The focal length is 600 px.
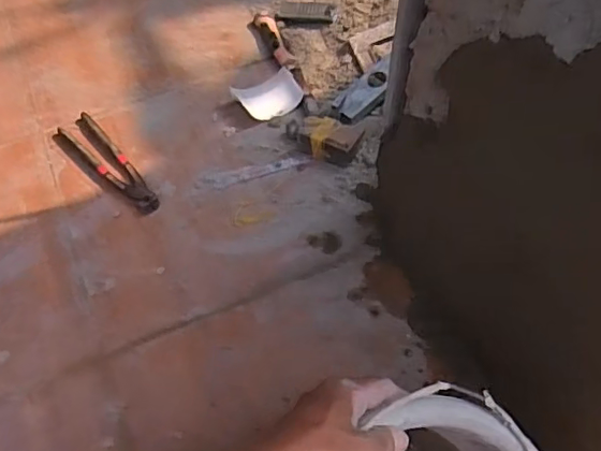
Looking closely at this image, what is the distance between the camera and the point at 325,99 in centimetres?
90.1

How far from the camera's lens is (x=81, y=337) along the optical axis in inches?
26.92

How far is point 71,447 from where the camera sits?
615mm

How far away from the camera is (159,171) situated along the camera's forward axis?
2.687 ft

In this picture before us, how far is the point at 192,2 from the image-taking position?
1020mm

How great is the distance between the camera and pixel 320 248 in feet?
2.455

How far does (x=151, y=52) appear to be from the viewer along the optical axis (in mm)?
950

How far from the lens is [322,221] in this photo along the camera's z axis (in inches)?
30.39

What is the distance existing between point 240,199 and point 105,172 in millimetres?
191

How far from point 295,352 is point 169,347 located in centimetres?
14.4

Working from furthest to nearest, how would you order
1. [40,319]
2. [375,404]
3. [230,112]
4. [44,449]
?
[230,112] → [40,319] → [44,449] → [375,404]

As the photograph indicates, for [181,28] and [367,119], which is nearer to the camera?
[367,119]

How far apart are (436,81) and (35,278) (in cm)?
51.8

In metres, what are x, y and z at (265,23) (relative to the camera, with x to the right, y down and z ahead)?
(-0.056, -0.324, 0.965)

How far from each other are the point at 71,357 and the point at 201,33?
56.1cm

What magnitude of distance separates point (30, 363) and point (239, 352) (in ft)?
0.776

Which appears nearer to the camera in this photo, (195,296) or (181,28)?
(195,296)

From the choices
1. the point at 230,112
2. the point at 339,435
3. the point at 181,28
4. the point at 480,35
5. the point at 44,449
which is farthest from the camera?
the point at 181,28

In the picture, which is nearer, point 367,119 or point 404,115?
point 404,115

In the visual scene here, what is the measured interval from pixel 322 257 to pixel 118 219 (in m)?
0.270

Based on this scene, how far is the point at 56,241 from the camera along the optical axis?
758mm

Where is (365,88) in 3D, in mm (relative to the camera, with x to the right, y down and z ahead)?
(93, -198, 877)

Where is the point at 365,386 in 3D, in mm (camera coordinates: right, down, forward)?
(43, 106, 402)
